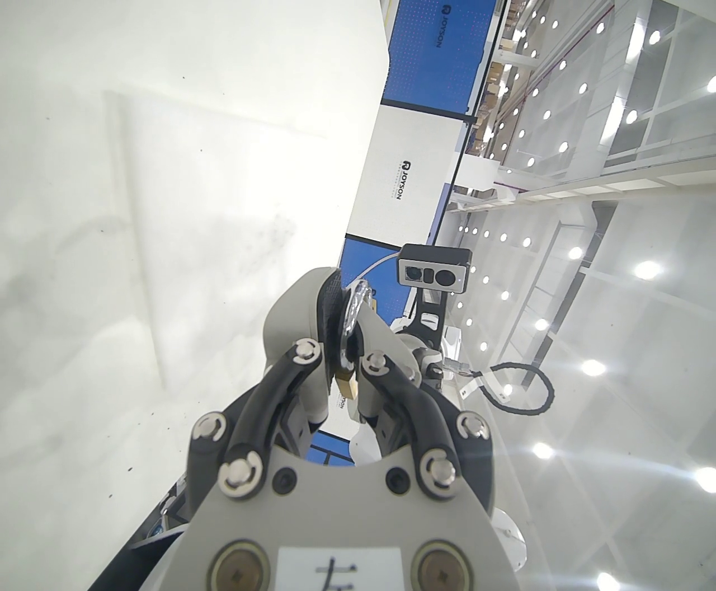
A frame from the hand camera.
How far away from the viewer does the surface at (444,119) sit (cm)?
Maybe 265.8 centimetres.
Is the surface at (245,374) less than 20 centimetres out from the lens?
no
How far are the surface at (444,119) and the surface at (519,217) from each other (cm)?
Close to 580.0 centimetres.
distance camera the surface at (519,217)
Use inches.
The surface at (519,217) sits about 280.4 inches away.
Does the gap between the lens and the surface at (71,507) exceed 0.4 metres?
no
